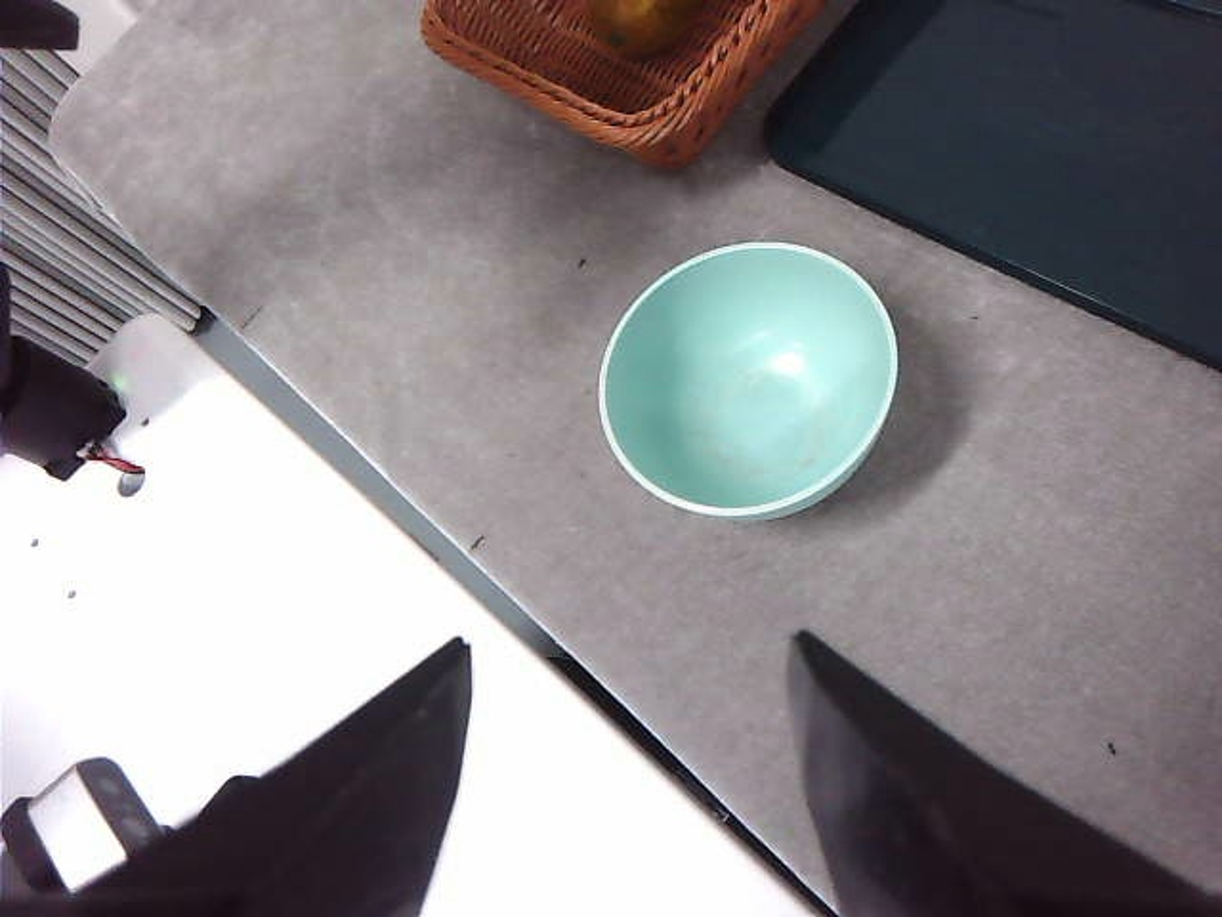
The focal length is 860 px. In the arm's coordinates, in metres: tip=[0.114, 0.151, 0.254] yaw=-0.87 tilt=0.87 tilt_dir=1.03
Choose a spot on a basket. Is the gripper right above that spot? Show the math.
Basket: at (613, 67)
Where the gripper would land: (847, 788)
Offset right in the image ≈ -0.087 m
Offset up in the image ≈ 0.379 m
Image right, in the arm's axes = (cos(yaw), sin(yaw)) = (cos(-0.87), sin(-0.87)) = (0.645, -0.764)
Image up, in the arm's axes = (-sin(yaw), cos(yaw)) = (0.764, 0.645)
Move = offset right · image right + offset up · image up = -0.087 · (0.645, -0.764) + 0.379 · (0.764, 0.645) = (0.233, 0.311) m
Goal = tip + move = (0.114, 0.151) + (0.233, 0.311) = (0.347, 0.462) m
Length of the move = √(0.233² + 0.311²) = 0.389 m
Lined up (within 0.02 m)? 0.389 ≥ 0.02, so no
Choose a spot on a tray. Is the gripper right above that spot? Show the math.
Tray: at (1030, 144)
Where the gripper would land: (847, 788)
Offset right in the image ≈ 0.110 m
Offset up in the image ≈ 0.273 m
Image right, in the arm's axes = (cos(yaw), sin(yaw)) = (cos(-0.87), sin(-0.87)) = (0.645, -0.764)
Image up, in the arm's axes = (-sin(yaw), cos(yaw)) = (0.764, 0.645)
Move = offset right · image right + offset up · image up = 0.110 · (0.645, -0.764) + 0.273 · (0.764, 0.645) = (0.280, 0.092) m
Goal = tip + move = (0.114, 0.151) + (0.280, 0.092) = (0.394, 0.243) m
Length of the move = √(0.280² + 0.092²) = 0.295 m
Lined up (within 0.02 m)? 0.295 ≥ 0.02, so no
